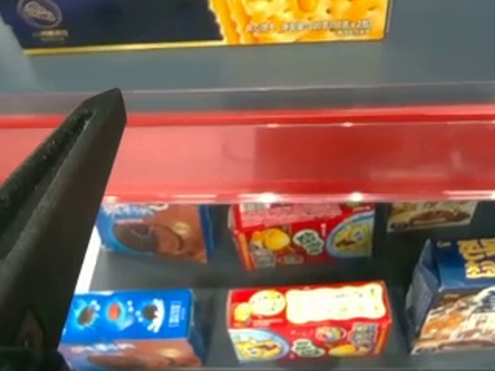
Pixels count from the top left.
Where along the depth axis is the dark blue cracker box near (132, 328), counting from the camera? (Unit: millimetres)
450
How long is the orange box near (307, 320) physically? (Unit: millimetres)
145
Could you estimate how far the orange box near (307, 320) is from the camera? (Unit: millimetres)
453
